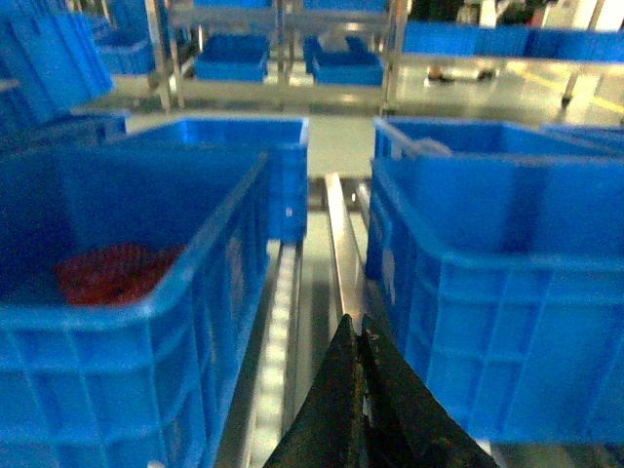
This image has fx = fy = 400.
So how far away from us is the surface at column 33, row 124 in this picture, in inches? 26.5 inches.
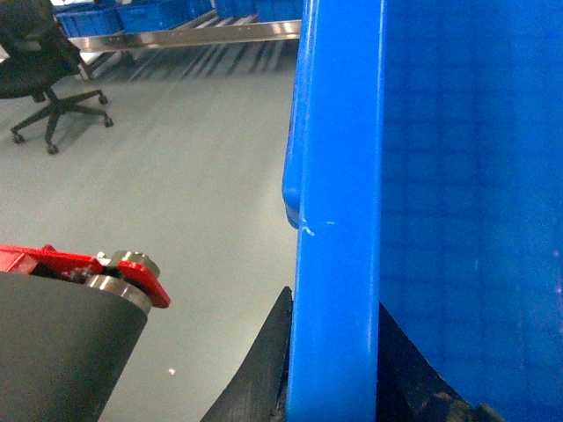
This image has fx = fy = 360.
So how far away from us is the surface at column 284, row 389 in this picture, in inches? 2.7 inches.
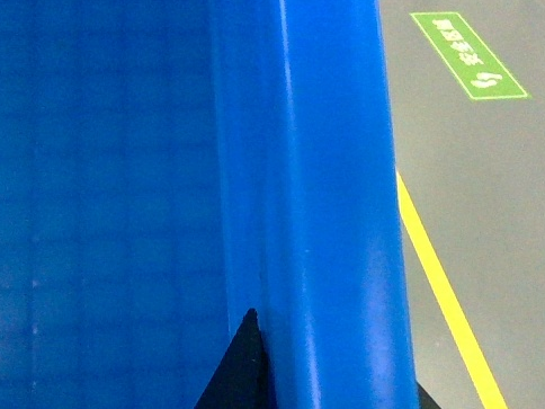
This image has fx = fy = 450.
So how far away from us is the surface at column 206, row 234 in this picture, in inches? 8.6 inches.
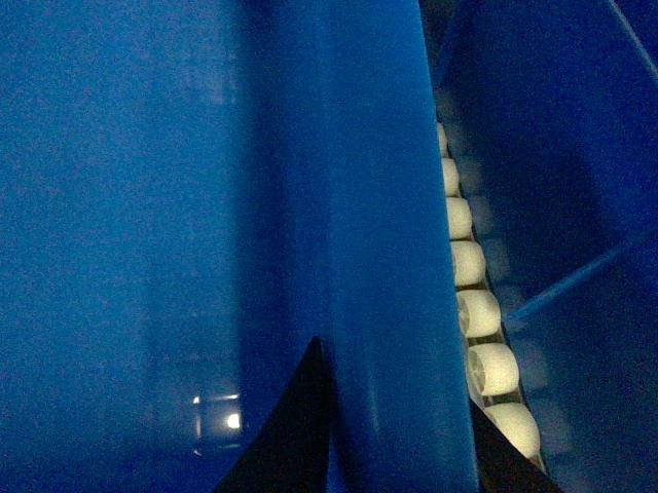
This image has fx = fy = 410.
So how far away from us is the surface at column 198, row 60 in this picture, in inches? 9.3 inches.
